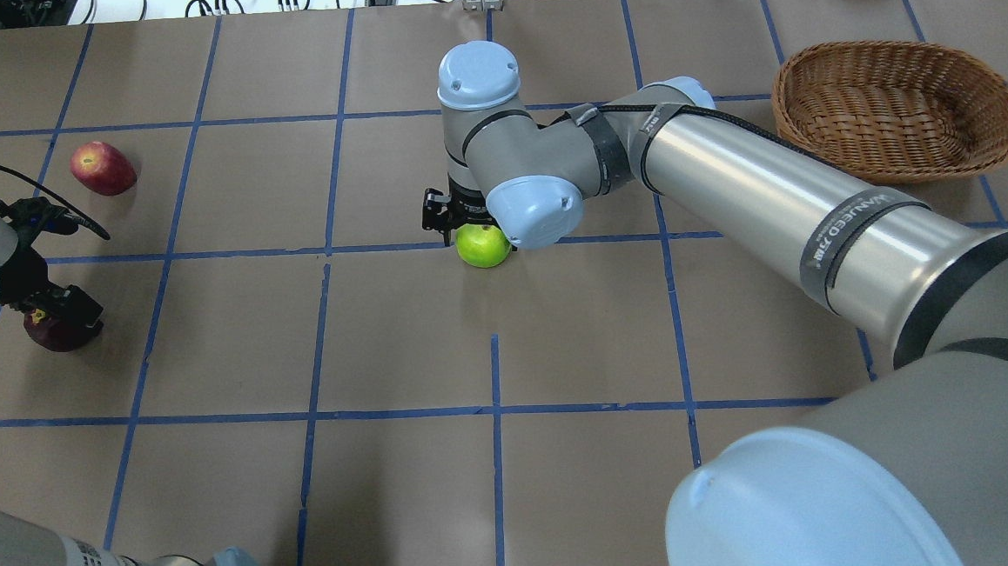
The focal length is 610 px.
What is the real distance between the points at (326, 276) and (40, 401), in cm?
41.6
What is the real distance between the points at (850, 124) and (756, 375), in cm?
42.0
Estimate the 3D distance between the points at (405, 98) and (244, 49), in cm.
31.4
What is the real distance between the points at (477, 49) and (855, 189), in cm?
33.7
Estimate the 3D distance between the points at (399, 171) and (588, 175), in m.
0.474
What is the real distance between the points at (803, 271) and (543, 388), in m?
0.474
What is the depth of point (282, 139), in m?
0.984
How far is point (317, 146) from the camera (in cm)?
97.7
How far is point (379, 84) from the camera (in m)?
1.016
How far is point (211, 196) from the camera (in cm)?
94.5
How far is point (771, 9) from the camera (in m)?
1.037
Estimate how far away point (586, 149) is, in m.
0.527
